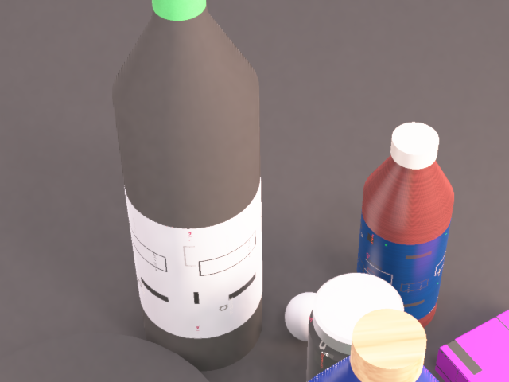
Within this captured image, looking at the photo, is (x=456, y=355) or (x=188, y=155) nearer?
(x=188, y=155)

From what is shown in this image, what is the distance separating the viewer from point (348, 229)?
3.016 ft

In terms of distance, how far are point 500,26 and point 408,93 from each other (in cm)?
13.3

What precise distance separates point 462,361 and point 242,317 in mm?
155

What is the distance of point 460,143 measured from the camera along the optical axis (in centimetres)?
98.4

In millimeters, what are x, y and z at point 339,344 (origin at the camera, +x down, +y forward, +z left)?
(95, 711, -53)

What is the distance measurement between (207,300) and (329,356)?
0.317 ft

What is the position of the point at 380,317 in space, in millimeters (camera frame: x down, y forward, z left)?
(52, 474, -52)

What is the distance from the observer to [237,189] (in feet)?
2.32

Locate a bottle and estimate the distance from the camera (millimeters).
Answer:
(408, 220), 759 millimeters

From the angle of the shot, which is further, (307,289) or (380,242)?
(307,289)

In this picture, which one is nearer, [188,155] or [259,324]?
[188,155]

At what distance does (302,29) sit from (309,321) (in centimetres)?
42.2

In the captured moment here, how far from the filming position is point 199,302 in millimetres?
770

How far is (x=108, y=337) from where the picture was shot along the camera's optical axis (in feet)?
2.71

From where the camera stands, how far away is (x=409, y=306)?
823 millimetres

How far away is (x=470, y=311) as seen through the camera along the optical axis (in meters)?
0.86

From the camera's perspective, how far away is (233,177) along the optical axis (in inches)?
27.41
